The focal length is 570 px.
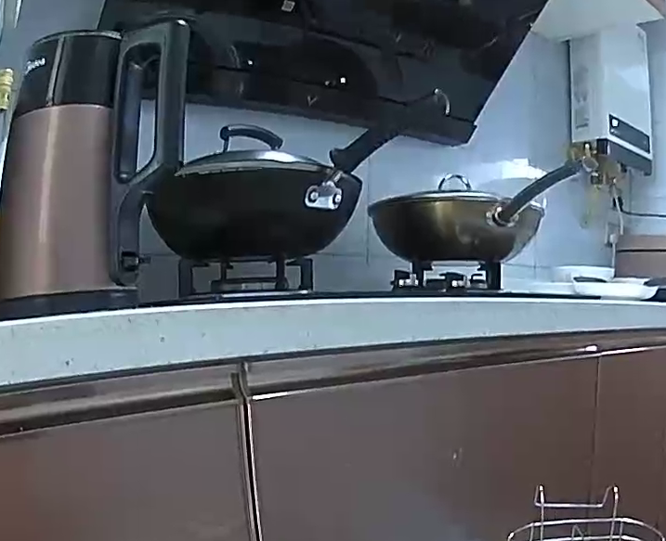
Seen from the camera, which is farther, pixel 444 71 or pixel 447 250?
pixel 444 71

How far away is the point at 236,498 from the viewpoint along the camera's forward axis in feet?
1.529

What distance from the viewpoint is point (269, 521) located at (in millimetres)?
482

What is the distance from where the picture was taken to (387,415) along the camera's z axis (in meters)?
0.561

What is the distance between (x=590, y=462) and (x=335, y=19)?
855mm

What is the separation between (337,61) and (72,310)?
0.805 metres

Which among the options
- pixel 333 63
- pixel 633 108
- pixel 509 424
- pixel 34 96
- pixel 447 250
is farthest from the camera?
pixel 633 108

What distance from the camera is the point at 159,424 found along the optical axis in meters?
0.435

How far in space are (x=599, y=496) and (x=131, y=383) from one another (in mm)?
739

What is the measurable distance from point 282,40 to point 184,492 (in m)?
0.827

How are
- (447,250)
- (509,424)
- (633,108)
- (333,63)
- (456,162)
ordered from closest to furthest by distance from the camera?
(509,424)
(447,250)
(333,63)
(456,162)
(633,108)

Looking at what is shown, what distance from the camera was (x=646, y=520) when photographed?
2.917ft

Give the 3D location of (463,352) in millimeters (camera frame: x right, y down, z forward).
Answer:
(146, 90, 621)

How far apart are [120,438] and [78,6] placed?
85.0cm

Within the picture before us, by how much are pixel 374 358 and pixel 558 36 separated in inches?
59.40

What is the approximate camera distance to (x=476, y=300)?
62.8cm

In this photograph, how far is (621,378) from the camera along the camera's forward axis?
0.823 metres

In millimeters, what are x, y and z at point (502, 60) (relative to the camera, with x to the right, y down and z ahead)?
(356, -498, 1218)

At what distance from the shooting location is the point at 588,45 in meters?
1.599

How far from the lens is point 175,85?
0.473 metres

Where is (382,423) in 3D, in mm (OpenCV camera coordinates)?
(48, 152, 555)

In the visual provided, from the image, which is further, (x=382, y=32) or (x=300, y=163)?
(x=382, y=32)

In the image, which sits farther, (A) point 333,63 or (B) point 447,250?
(A) point 333,63
